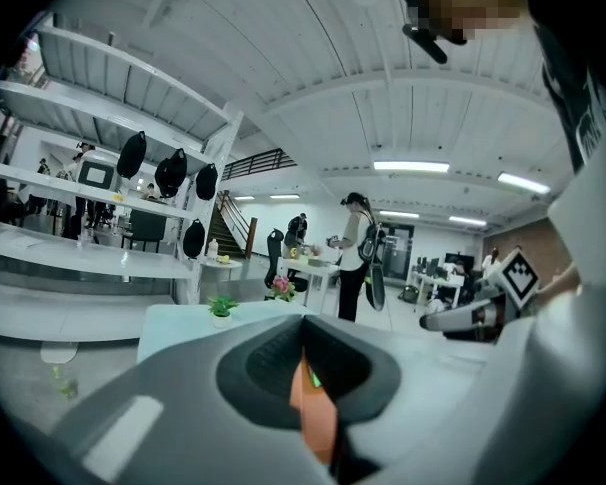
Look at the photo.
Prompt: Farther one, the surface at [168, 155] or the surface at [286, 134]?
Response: surface at [286, 134]

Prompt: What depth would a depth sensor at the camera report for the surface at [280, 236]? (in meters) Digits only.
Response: 2.20

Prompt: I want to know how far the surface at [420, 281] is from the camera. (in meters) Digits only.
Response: 4.20

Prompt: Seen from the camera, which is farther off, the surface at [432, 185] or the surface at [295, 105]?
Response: surface at [432, 185]

